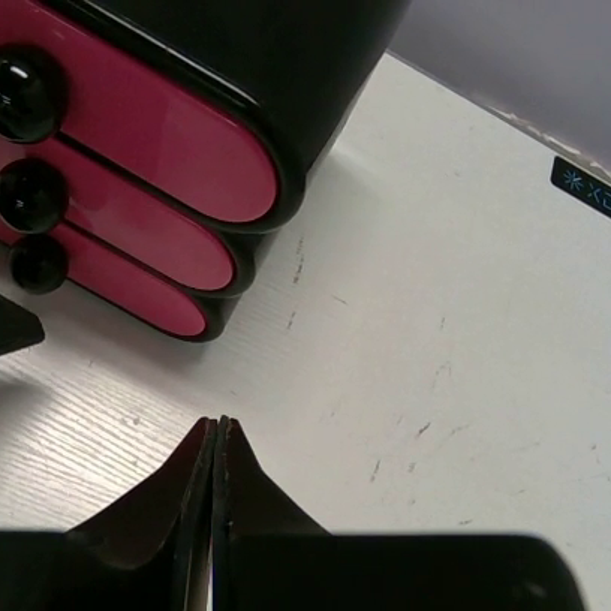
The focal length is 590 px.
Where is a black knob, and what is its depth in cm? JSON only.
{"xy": [18, 86], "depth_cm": 18.5}
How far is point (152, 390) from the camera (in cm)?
32.9
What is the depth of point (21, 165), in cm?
23.8
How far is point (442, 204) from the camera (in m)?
0.438
